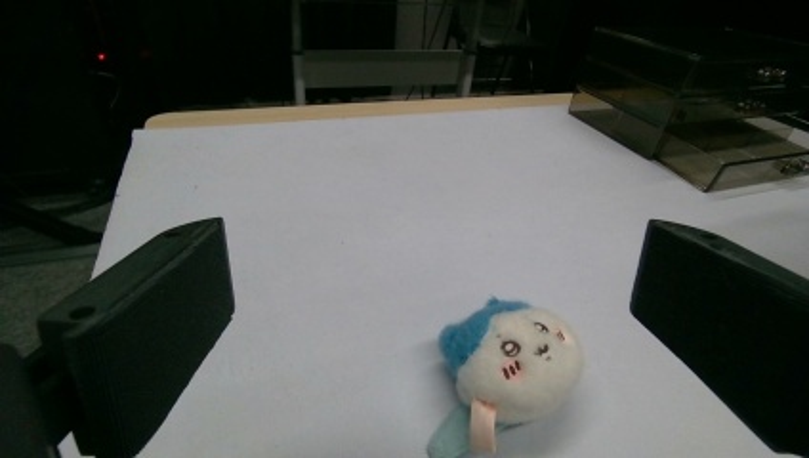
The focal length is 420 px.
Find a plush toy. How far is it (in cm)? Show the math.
Pixel: (510, 348)
Edge pixels: (452, 376), (570, 389)
Apparent span = √((570 - 452)² + (389 - 376)²) = 119 px
True span ≈ 5.0 cm
Depth = focal length · true span / apparent span = 420 · 5.0 / 119 = 17.6 cm
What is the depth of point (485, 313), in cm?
19.5
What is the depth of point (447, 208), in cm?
32.5
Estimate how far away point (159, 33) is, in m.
1.39
